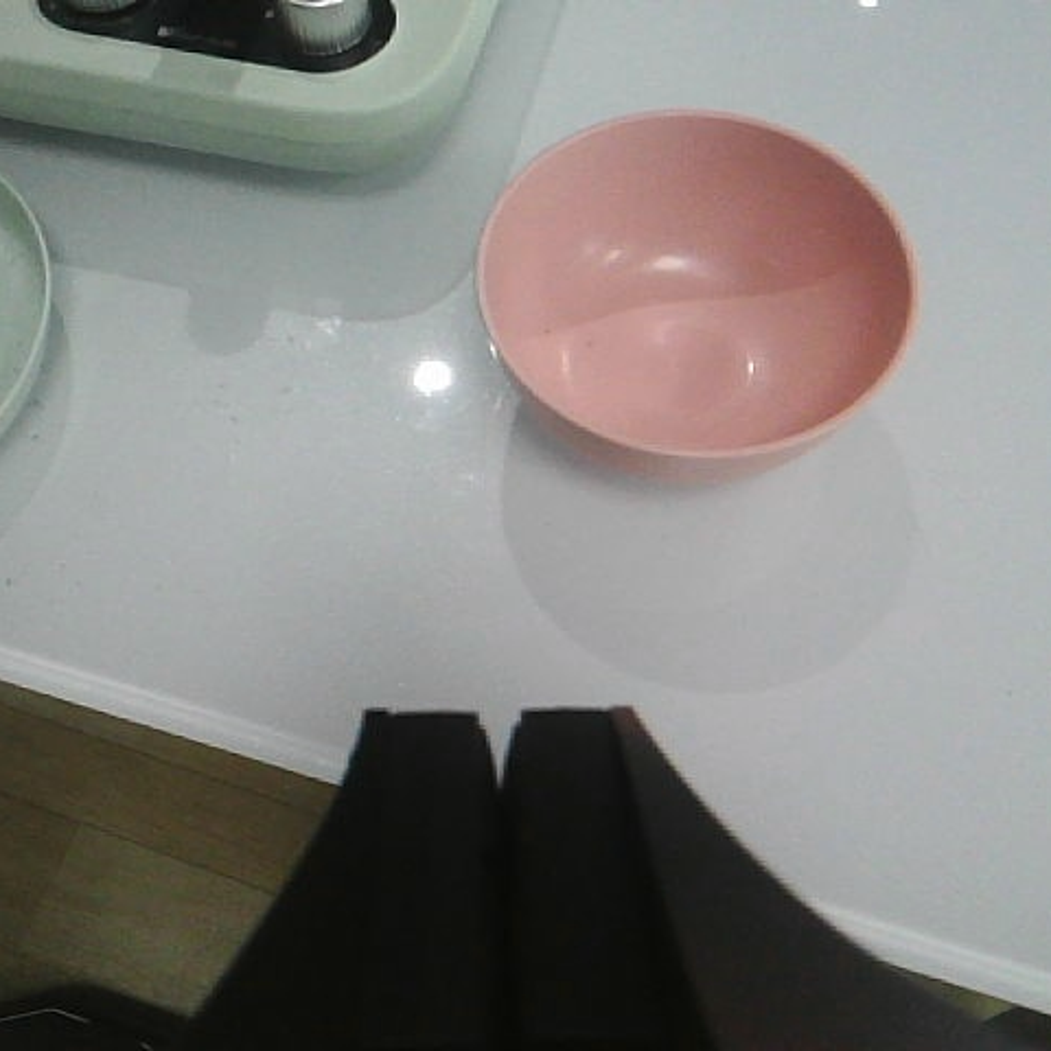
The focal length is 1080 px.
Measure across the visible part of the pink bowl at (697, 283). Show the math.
Real size ≈ 13.1 cm
Opposite edges: (478, 285), (914, 285)
Size in the image = 914 - 478 = 436 px
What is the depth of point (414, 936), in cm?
7.7
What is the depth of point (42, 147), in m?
0.444
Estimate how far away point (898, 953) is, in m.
0.298
